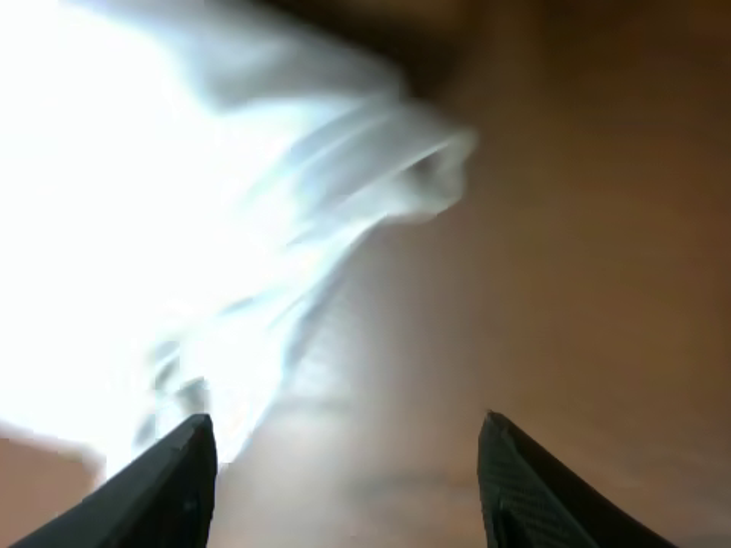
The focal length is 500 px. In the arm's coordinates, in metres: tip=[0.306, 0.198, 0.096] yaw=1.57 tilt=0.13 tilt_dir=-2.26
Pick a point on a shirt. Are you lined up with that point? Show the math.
Shirt: at (44, 229)
Going straight down, the gripper lands at: (375, 268)
Offset right in the image: about -0.140 m
Offset up in the image: about 0.012 m
Image right, in the arm's axes = (cos(yaw), sin(yaw)) = (cos(1.57), sin(1.57)) = (0.001, 1.000)
Image up, in the arm's axes = (-sin(yaw), cos(yaw)) = (-1.000, 0.001)
Move = offset right * image right + offset up * image up = -0.140 * (0.001, 1.000) + 0.012 * (-1.000, 0.001) = (-0.012, -0.140) m
Goal = tip + move = (0.306, 0.198) + (-0.012, -0.140) = (0.294, 0.058) m
Length of the move = sqrt((-0.012)^2 + (-0.140)^2) = 0.141 m
Lined up (within 0.02 m)? 0.141 >= 0.02, so no
